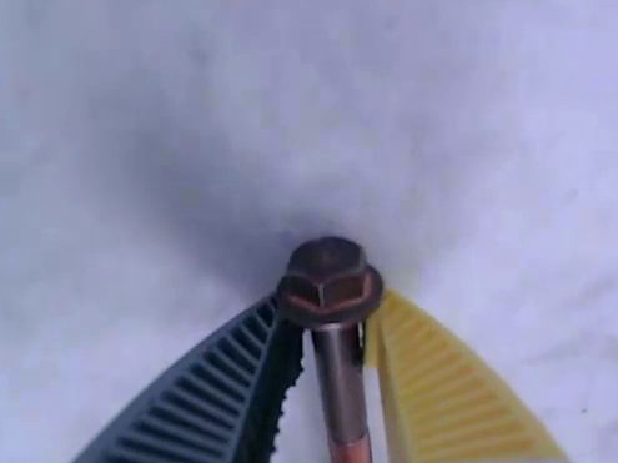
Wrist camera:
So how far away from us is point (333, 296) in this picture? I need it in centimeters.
Around 10.8 cm.
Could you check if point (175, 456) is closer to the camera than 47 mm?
No.
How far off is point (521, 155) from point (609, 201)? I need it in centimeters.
Estimated: 2.3 cm.
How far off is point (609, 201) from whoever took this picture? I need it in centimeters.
Its depth is about 11.6 cm.
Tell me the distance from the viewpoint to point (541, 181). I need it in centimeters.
11.4 cm, roughly.
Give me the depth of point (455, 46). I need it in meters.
0.104 m.
